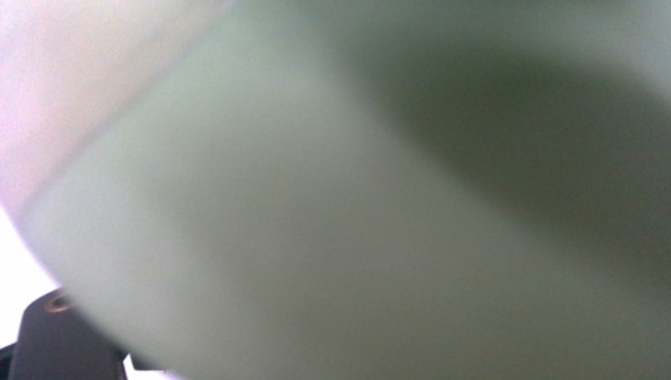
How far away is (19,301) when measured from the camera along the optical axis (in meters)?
0.195

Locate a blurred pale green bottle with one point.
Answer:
(356, 206)
